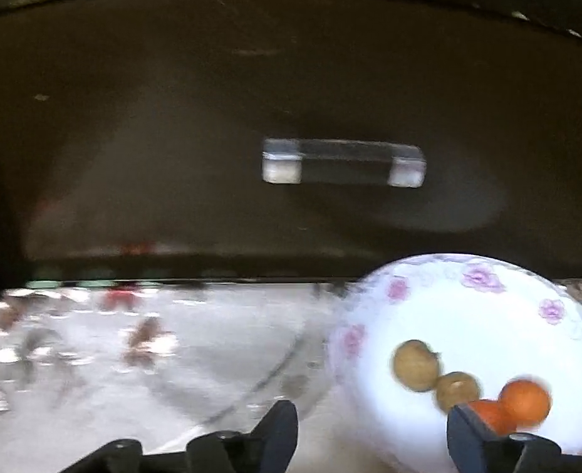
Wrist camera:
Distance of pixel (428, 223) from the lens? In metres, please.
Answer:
0.31
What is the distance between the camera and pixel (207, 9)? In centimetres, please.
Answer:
22
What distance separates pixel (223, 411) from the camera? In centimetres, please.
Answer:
24
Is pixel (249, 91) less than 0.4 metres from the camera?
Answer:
Yep
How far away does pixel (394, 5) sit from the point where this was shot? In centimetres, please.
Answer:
22
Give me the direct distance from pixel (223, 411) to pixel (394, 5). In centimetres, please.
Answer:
23
